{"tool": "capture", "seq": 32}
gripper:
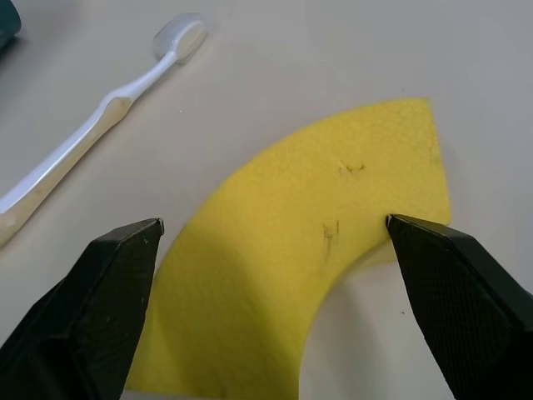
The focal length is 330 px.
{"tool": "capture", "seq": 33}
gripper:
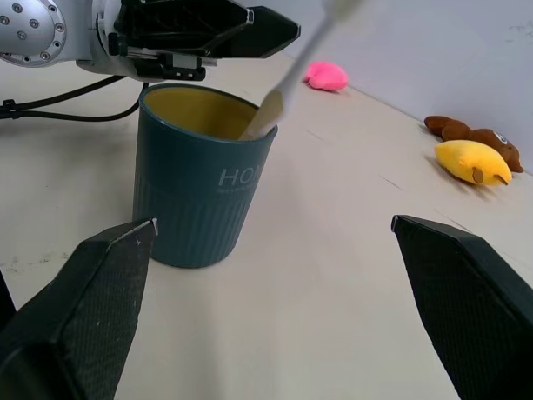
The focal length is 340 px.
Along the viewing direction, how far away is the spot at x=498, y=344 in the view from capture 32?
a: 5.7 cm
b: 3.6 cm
a
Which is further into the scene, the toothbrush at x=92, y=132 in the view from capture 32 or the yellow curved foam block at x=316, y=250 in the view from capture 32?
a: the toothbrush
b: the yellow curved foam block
a
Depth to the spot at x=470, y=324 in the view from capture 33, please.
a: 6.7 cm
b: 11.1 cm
a
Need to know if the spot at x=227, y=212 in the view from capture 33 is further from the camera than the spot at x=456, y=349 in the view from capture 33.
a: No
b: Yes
b
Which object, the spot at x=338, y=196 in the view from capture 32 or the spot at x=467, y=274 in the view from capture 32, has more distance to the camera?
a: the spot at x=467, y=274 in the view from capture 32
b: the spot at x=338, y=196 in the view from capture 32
b
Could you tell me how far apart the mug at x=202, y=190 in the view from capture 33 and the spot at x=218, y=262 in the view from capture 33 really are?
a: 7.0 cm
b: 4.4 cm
a
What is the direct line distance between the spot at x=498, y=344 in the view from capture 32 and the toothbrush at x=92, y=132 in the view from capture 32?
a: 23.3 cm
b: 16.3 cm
b
